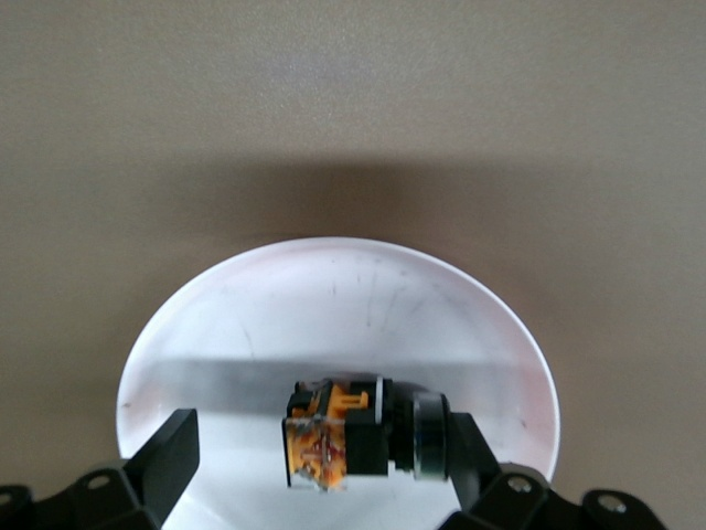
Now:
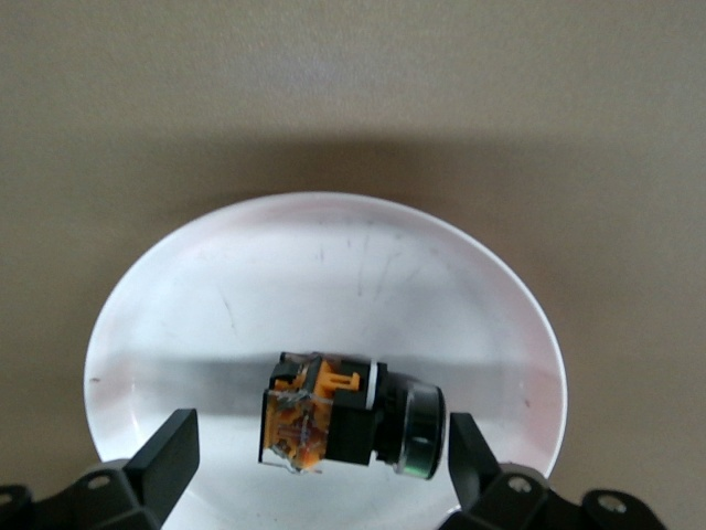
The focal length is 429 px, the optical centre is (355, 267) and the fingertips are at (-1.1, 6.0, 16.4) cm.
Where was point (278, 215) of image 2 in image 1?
[295, 256]
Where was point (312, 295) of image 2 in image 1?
[325, 326]
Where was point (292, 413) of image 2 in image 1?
[311, 437]
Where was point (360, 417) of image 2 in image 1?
[372, 431]
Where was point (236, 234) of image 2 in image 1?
[256, 272]
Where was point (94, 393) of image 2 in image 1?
[125, 418]
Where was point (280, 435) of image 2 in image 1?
[303, 459]
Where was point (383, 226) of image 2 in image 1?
[390, 264]
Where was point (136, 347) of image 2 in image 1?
[163, 375]
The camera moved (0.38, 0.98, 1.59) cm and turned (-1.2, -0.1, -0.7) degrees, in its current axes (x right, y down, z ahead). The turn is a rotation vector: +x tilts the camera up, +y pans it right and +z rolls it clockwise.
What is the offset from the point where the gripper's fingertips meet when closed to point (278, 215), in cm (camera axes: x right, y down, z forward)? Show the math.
In image 1: (295, 256)
Lens distortion: small
Corrected for the turn = (295, 256) rotated by (1.2, 0.1, 0.7) degrees = (296, 246)
Parallax in y = 246 - 215 = 31 px
Pixels from centre = 246 - 267 = -21 px
Depth = (focal length · move down - pixels from centre · move ahead) / parallax = (429 · 0.98 - (-21) · 1.59) / 31 = (420.42 - (-33.39)) / 31 = 453.81 / 31 = 14.6 cm
Right of the camera = (x - centre x) · depth / focal length = (278 - 355) · 14.6 / 429 = -2.6 cm
Down from the camera = (y - centre y) · depth / focal length = (215 - 267) · 14.6 / 429 = -1.8 cm
Offset = (right, down, depth) - fingertips = (-2.6, -1.8, 14.6) - (-1.1, 6.0, 16.4) = (-1.5, -7.8, -1.8) cm
Would the fingertips close on that exact spot? no
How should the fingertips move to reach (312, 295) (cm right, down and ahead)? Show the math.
In image 1: (325, 326)
Lens distortion: small
Corrected for the turn = (325, 326) rotated by (1.2, 0.1, 0.7) degrees = (325, 316)
Parallax in y = 316 - 295 = 21 px
Pixels from centre = 316 - 267 = 49 px
Depth = (focal length · move down - pixels from centre · move ahead) / parallax = (429 · 0.98 - 49 · 1.59) / 21 = (420.42 - 77.91) / 21 = 342.51 / 21 = 16.3 cm
Right of the camera = (x - centre x) · depth / focal length = (312 - 355) · 16.3 / 429 = -1.6 cm
Down from the camera = (y - centre y) · depth / focal length = (295 - 267) · 16.3 / 429 = 1.1 cm
Offset = (right, down, depth) - fingertips = (-1.6, 1.1, 16.3) - (-1.1, 6.0, 16.4) = (-0.5, -4.9, -0.1) cm
Would the fingertips close on that exact spot? no
